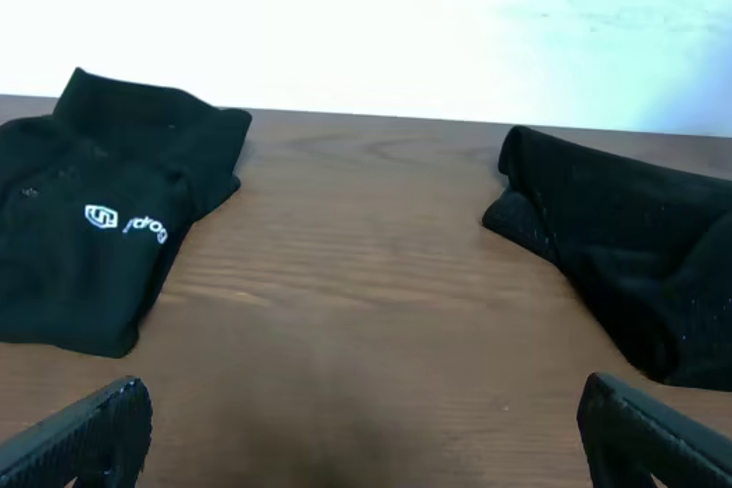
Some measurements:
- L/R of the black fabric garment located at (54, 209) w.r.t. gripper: left
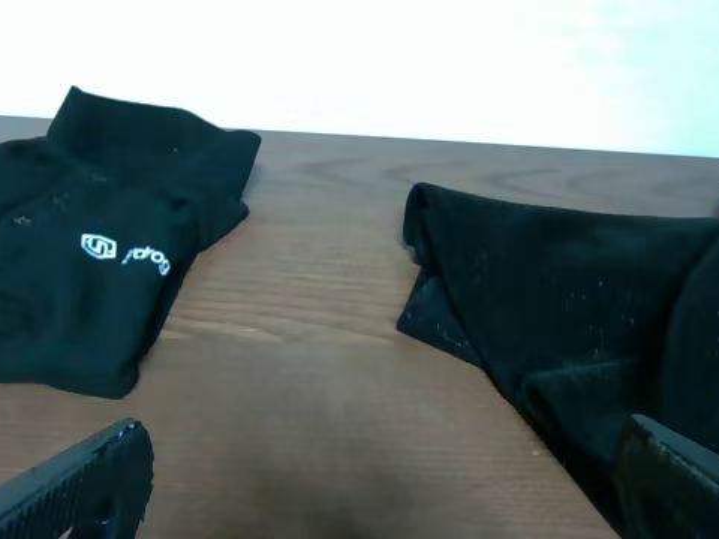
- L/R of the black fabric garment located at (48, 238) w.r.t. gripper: left
